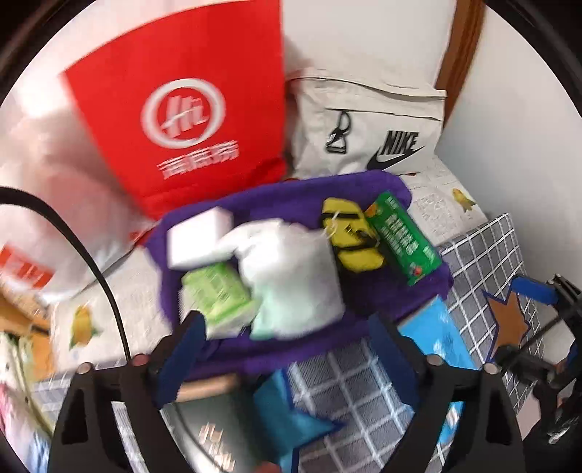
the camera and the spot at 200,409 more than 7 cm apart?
Yep
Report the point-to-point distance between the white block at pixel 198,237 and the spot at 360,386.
24.6 cm
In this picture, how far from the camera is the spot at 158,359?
6.6 cm
